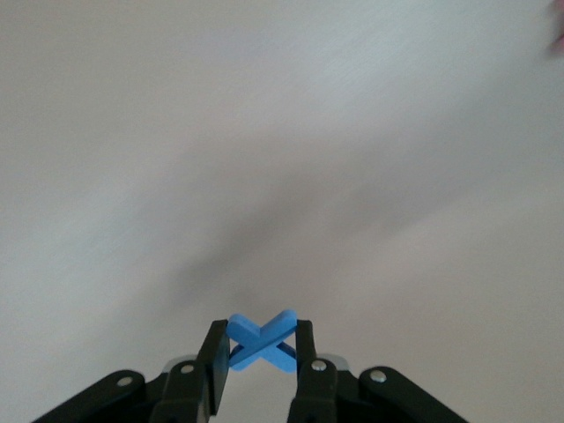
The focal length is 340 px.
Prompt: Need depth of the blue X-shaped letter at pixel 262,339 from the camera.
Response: ~154mm

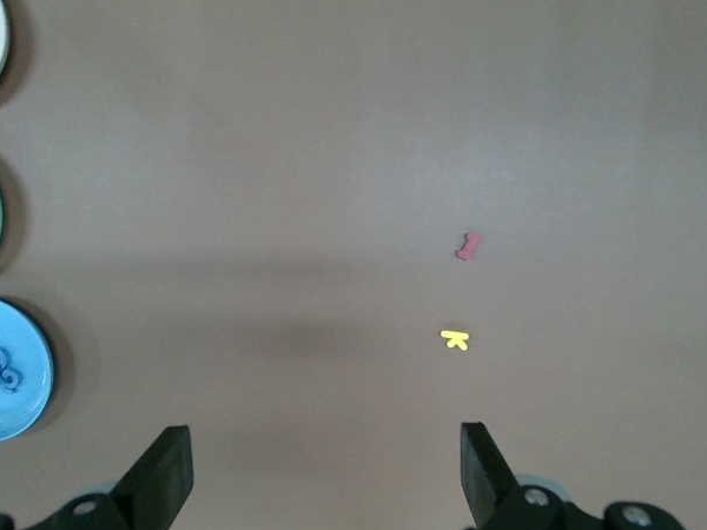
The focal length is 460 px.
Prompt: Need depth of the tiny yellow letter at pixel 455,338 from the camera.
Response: ~568mm

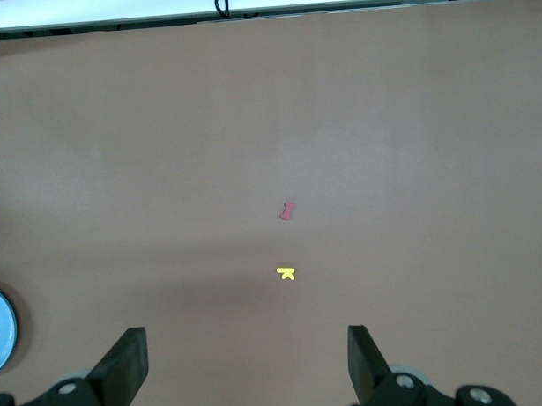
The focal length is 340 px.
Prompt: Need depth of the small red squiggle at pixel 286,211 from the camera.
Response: ~641mm

